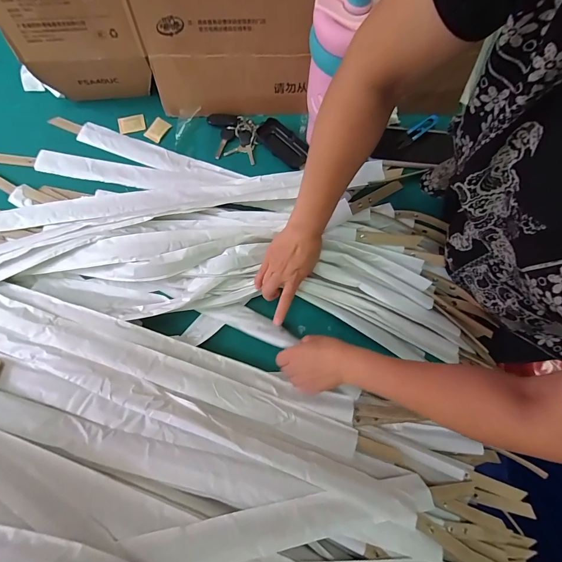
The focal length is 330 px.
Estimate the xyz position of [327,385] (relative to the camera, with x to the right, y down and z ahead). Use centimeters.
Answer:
(6.4, 14.7, 45.5)

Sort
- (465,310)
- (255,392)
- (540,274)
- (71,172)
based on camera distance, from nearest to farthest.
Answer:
1. (540,274)
2. (255,392)
3. (465,310)
4. (71,172)

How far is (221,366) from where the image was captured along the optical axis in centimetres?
51.8

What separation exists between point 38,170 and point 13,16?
23.7 centimetres

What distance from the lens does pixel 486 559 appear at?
444 millimetres

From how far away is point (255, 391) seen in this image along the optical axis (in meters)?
0.50

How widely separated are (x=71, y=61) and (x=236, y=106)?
0.940 ft

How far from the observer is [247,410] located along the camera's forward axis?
478 mm

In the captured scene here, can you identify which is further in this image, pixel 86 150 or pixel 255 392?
pixel 86 150

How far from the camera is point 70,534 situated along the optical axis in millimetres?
317

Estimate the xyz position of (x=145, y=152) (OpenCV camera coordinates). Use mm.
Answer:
(-264, -249, 646)

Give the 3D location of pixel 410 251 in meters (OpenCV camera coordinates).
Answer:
(0.226, -0.049, 0.573)

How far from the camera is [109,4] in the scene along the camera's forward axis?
514mm

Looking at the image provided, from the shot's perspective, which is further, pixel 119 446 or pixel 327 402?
pixel 327 402

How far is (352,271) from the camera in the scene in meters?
0.56

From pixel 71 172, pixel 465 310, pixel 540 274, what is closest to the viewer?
pixel 540 274

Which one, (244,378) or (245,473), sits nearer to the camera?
(245,473)

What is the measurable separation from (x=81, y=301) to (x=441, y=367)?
562mm

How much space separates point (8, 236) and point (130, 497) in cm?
51.8

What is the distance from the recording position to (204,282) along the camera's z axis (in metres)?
0.54

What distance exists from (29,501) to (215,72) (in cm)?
67.7

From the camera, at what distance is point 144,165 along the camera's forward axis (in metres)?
0.64

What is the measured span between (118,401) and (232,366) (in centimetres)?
16.9
